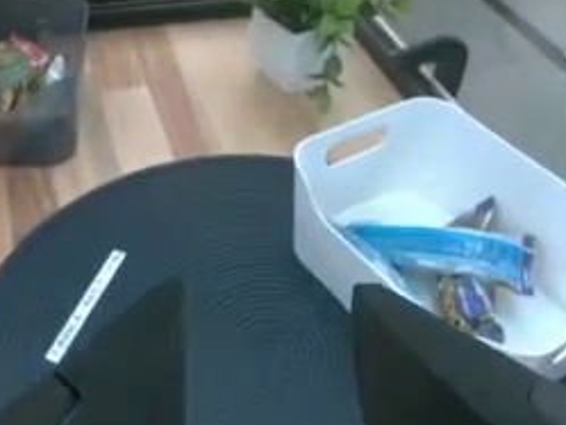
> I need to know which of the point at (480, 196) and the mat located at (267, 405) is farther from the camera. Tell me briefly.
Farther: the point at (480, 196)
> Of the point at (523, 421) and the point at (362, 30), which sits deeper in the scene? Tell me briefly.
The point at (362, 30), I'd say.
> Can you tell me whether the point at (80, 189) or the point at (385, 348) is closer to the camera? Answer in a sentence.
The point at (385, 348) is nearer the lens.
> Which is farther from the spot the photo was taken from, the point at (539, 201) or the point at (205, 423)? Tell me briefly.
the point at (539, 201)
